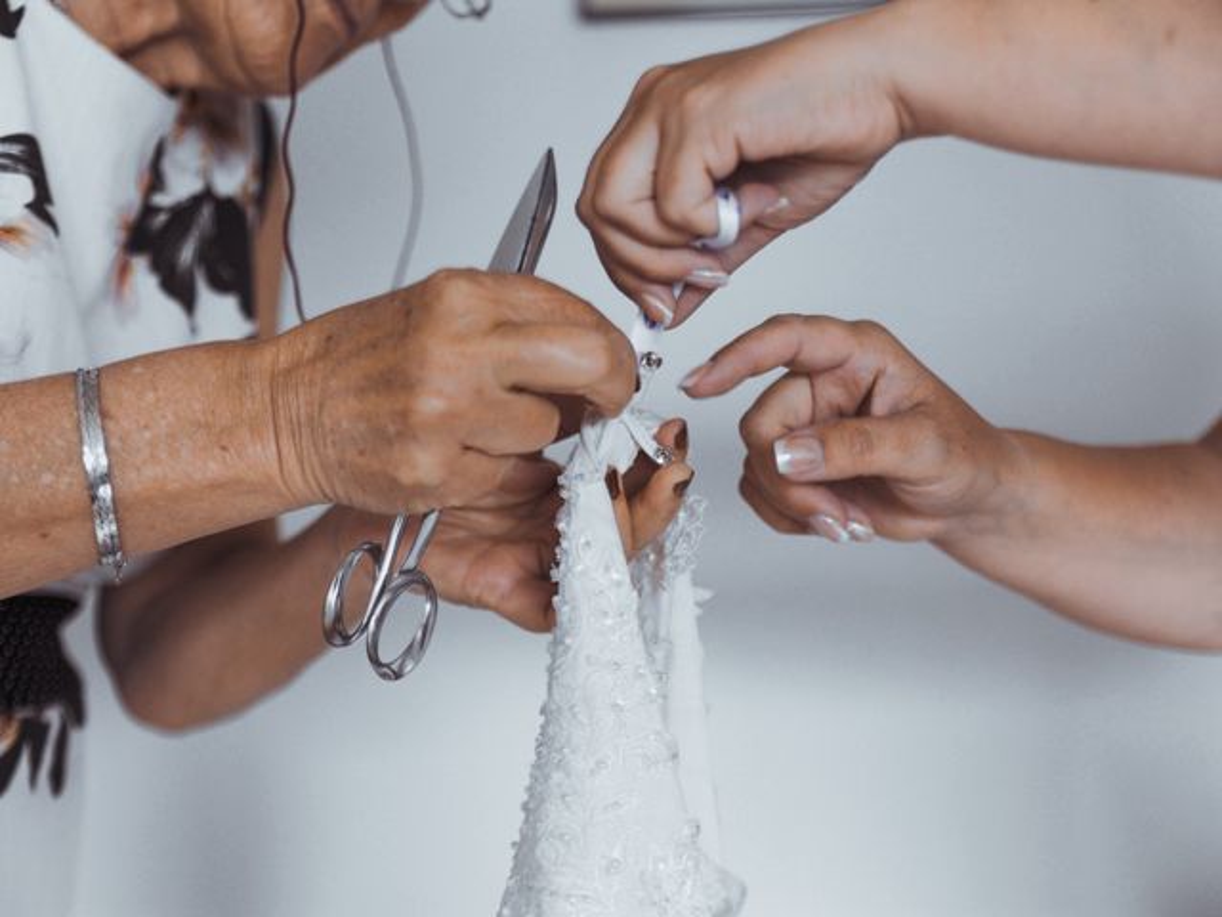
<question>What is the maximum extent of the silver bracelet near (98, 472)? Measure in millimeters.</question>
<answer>about 67 millimeters</answer>
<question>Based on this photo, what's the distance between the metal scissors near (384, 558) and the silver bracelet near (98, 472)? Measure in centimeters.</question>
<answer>about 9.4 centimeters</answer>
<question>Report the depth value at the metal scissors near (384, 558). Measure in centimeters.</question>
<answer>about 73.5 centimeters</answer>
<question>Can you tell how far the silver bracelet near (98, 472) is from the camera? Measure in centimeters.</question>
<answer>about 71.7 centimeters</answer>
